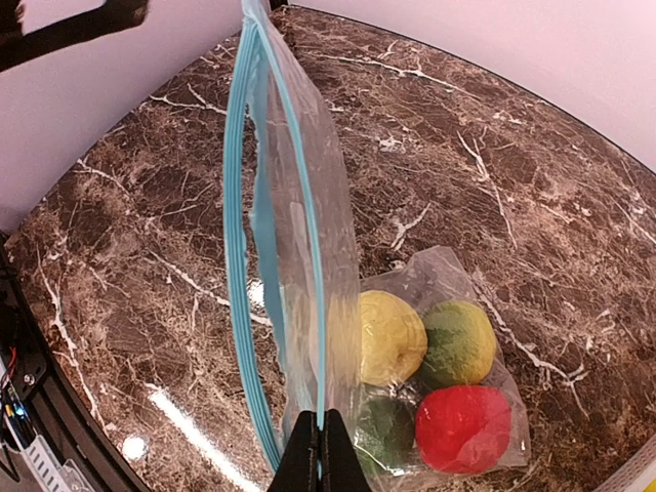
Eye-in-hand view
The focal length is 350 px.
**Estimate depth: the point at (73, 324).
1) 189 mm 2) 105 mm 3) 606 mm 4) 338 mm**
4

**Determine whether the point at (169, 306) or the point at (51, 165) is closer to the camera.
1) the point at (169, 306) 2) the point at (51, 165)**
1

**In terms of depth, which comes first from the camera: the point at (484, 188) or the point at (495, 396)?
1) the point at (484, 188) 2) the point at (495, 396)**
2

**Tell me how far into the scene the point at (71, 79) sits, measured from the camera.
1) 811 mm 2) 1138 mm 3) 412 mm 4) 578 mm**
3

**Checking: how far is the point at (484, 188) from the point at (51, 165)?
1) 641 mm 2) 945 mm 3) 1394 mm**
1

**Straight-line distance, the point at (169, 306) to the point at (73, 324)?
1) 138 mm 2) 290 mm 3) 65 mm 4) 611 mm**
1

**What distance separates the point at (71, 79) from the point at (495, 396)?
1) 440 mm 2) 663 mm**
2

